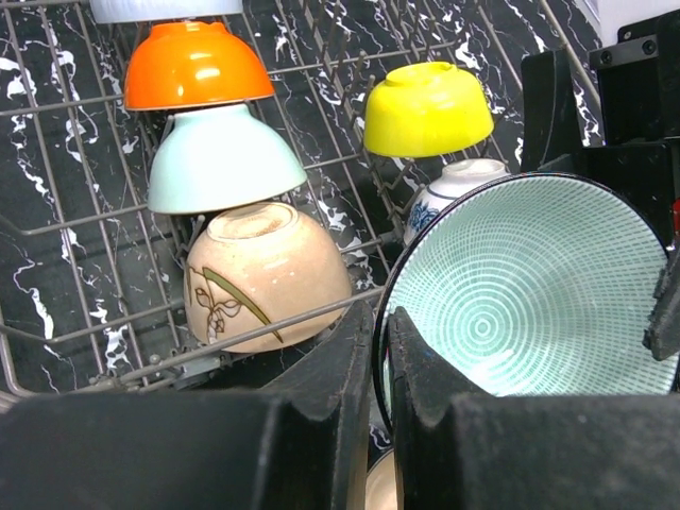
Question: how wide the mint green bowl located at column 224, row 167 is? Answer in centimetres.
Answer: 9.7 cm

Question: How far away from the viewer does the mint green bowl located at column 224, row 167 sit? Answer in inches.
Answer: 12.1 in

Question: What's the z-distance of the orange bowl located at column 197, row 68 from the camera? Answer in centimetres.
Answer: 33.1 cm

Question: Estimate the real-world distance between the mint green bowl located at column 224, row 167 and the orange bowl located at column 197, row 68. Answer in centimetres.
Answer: 8.5 cm

